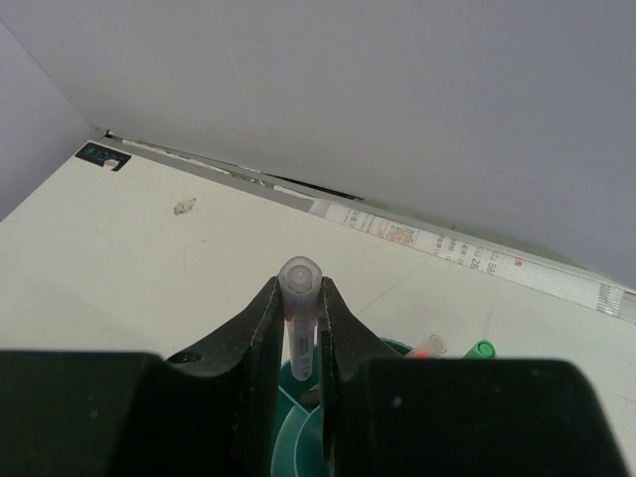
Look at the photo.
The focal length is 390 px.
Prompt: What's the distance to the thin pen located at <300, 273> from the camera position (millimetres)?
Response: Estimated at 137 mm.

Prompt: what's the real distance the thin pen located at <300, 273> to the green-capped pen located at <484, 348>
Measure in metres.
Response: The distance is about 0.12 m.

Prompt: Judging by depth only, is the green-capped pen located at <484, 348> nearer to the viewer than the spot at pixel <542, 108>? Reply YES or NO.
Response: YES

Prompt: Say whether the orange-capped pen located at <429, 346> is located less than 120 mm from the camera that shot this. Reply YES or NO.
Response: NO

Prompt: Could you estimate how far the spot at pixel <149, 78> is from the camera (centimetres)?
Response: 48 cm, roughly.

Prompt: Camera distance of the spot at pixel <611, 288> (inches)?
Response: It's roughly 14 in from the lens.

